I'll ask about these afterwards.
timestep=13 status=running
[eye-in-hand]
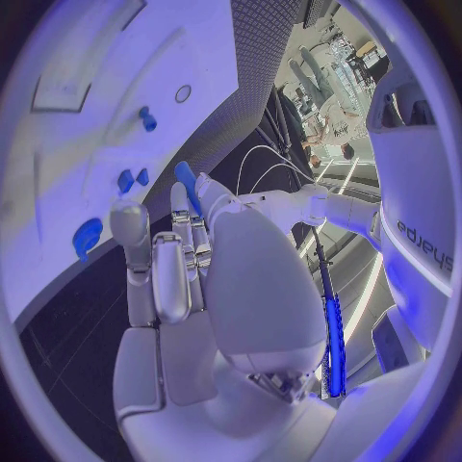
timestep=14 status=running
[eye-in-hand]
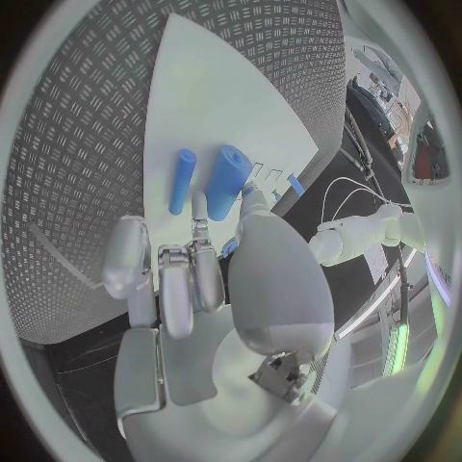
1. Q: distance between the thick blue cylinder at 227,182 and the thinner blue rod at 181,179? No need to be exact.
39 millimeters
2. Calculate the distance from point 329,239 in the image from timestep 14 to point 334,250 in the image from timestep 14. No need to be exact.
30 millimeters
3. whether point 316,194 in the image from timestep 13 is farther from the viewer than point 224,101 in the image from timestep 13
yes
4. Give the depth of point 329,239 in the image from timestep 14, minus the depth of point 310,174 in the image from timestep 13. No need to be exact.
-1052 millimeters
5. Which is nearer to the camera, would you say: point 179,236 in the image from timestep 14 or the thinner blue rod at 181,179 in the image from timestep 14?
the thinner blue rod at 181,179 in the image from timestep 14
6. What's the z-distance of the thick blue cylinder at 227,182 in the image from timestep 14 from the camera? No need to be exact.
110 millimeters
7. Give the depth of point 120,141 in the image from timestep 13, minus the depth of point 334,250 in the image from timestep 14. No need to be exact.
-194 millimeters
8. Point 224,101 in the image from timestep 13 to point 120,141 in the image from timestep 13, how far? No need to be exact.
191 millimeters
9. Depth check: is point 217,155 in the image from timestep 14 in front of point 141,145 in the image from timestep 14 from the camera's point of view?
no
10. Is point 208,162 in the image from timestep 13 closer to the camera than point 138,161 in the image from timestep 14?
no
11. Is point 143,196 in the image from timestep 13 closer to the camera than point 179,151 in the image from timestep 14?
no
